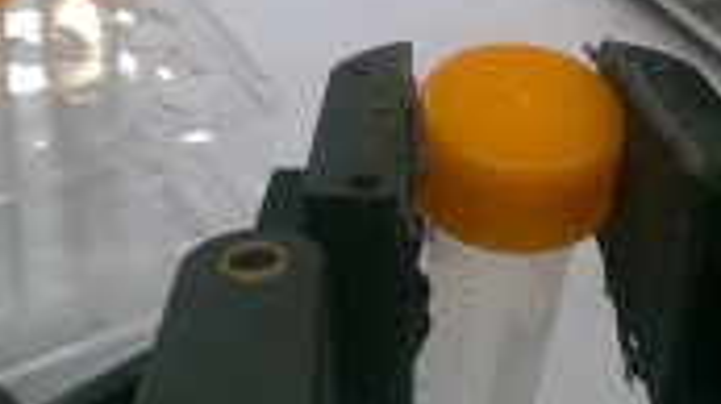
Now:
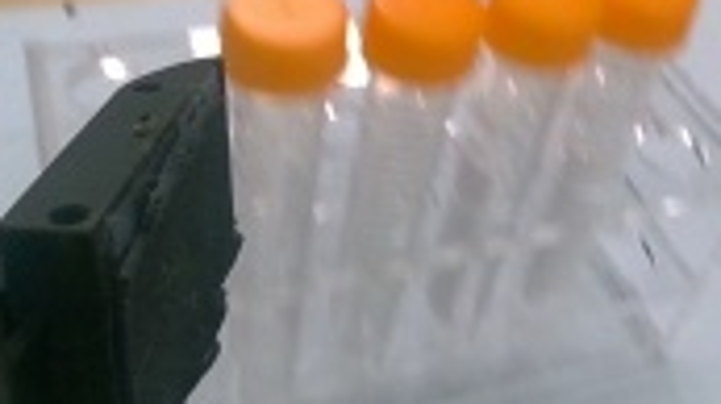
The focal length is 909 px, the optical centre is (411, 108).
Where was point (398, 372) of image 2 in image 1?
out of view
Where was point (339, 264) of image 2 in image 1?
out of view
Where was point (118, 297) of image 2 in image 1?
on the gripper
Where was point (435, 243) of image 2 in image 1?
out of view
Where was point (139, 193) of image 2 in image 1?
on the gripper
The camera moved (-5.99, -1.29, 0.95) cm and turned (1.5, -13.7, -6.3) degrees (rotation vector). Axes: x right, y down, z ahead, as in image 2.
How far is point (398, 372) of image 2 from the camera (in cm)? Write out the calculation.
Match in image 1: out of view, so can't triangulate
Depth by eye ≈ 22.2 cm
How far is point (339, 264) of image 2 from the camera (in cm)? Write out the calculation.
Match in image 1: out of view, so can't triangulate
Depth by eye ≈ 17.6 cm
